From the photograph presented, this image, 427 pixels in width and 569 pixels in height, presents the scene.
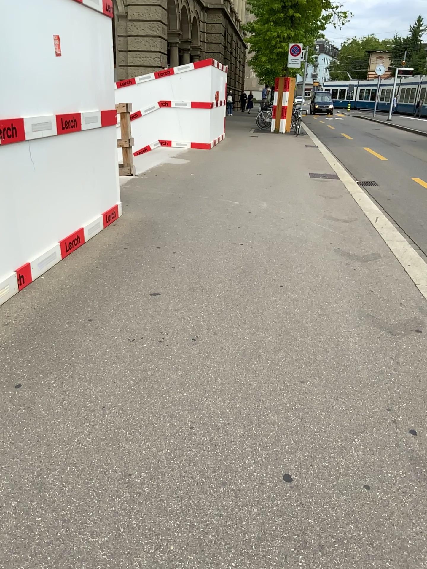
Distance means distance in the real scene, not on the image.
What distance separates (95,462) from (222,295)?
1735mm

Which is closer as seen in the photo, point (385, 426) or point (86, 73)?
point (385, 426)

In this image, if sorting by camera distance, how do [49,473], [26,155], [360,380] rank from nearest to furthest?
[49,473] → [360,380] → [26,155]

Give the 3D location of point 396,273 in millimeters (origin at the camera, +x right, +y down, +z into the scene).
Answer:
(1552, -81, 4051)

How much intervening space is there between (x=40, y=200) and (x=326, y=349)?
7.53 feet

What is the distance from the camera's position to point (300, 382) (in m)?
2.44

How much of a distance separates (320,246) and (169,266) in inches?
62.4

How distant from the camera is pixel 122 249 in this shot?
422cm

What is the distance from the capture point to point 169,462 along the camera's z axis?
1859 millimetres

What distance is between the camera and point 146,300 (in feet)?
10.6

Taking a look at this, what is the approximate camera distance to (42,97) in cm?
338

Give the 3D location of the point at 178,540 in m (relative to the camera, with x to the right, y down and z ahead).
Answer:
(-0.12, 0.84, 1.54)

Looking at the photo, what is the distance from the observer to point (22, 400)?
7.11 feet

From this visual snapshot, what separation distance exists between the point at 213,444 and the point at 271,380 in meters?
0.58

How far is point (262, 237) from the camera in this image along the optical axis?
4754mm

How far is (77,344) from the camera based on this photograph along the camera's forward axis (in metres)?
2.64

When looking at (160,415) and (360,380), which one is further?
(360,380)

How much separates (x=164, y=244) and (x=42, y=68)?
1.73 m

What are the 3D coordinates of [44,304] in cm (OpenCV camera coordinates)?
(-111, 14, 309)

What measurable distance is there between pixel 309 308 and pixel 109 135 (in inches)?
114

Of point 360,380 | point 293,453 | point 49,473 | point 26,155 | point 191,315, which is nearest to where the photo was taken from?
point 49,473

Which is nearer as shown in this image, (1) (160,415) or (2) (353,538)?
(2) (353,538)

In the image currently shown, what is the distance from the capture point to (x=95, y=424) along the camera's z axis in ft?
6.67
